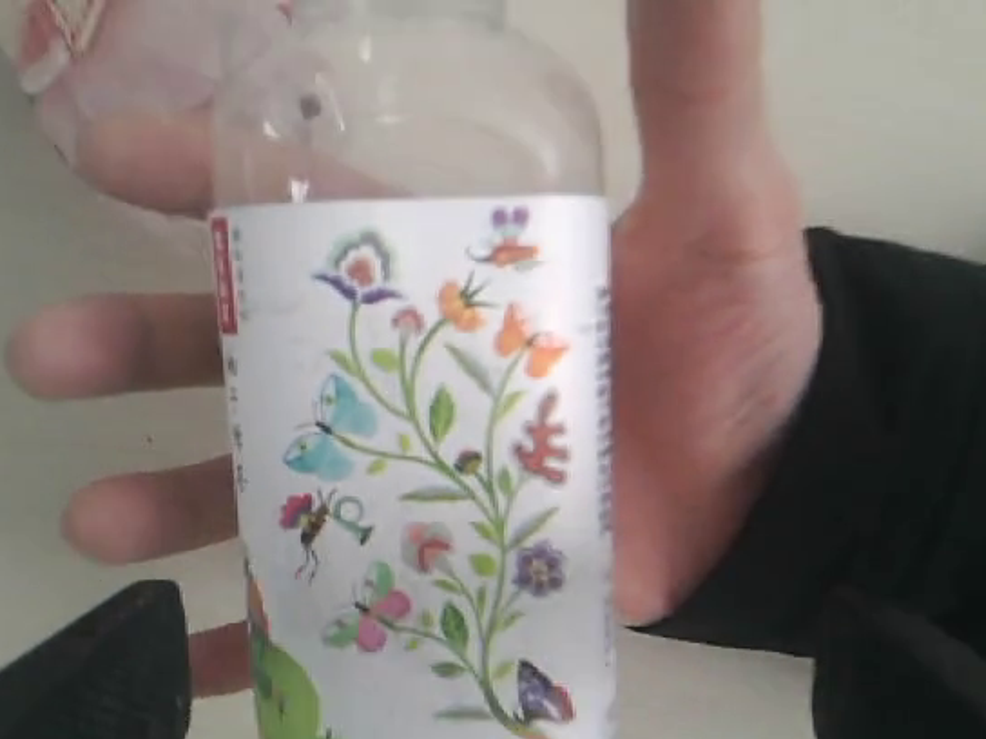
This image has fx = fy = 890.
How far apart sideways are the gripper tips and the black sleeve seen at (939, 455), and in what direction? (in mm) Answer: 77 right
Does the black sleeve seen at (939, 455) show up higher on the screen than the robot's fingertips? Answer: yes
